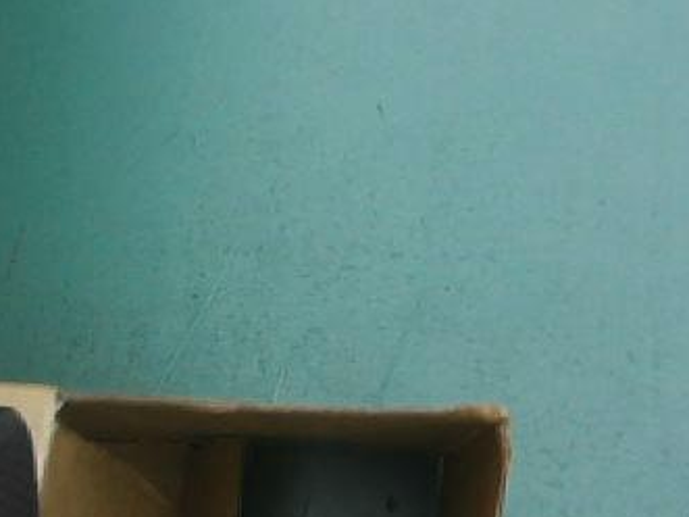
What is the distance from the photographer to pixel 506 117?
1.511 feet

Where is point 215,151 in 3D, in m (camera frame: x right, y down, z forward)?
(-0.057, -0.048, 0.453)

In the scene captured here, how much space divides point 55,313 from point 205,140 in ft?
0.321

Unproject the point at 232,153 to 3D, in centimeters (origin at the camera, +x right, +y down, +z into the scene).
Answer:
(-5.0, -4.7, 45.3)

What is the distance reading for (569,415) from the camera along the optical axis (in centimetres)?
42.1

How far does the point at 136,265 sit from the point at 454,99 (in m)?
0.159

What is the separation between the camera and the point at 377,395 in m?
0.423

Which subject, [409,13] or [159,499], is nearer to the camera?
[159,499]

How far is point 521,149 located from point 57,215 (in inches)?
8.07

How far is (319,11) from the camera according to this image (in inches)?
18.69

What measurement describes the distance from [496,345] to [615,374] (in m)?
0.050

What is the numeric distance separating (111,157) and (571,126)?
205mm

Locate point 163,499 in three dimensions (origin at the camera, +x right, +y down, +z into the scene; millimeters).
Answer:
(-65, 86, 373)

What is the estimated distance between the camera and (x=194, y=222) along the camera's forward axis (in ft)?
1.455

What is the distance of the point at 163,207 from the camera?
44.6 centimetres

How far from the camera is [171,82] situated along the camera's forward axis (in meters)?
0.463

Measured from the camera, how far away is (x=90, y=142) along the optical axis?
454 millimetres

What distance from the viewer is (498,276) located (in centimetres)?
43.8

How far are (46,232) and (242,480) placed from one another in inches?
5.31

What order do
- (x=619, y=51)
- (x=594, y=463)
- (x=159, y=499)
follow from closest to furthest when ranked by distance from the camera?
(x=159, y=499) → (x=594, y=463) → (x=619, y=51)

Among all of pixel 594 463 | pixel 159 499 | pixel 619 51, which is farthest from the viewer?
pixel 619 51

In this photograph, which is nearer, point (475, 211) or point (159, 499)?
point (159, 499)

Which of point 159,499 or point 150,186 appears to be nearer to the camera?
point 159,499
